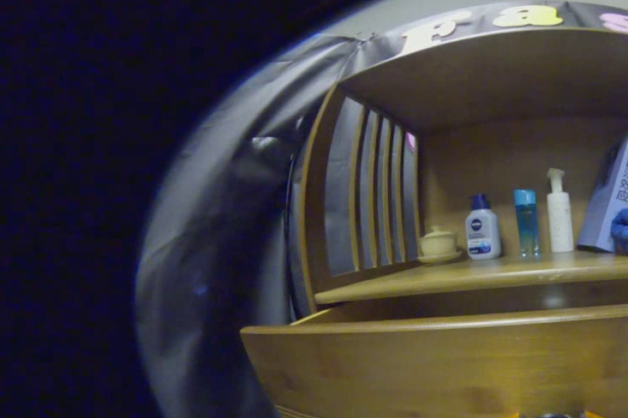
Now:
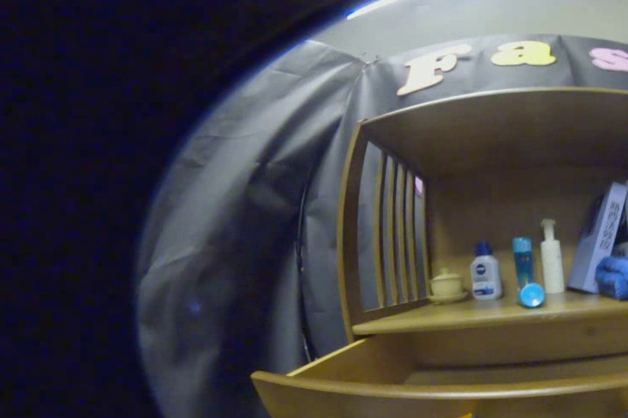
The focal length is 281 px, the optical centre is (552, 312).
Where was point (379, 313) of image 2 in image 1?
[353, 278]
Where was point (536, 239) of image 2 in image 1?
[542, 191]
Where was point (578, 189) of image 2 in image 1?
[591, 142]
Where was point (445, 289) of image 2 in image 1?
[436, 247]
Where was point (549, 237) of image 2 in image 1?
[557, 189]
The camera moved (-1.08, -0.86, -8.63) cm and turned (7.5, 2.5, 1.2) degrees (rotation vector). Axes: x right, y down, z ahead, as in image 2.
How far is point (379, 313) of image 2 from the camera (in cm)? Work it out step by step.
Match in image 1: (353, 278)
Lens distortion: too large to triangulate
Depth ≈ 38.7 cm
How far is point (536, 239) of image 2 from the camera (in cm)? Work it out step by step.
Match in image 1: (542, 191)
Lens distortion: too large to triangulate
Depth ≈ 66.0 cm
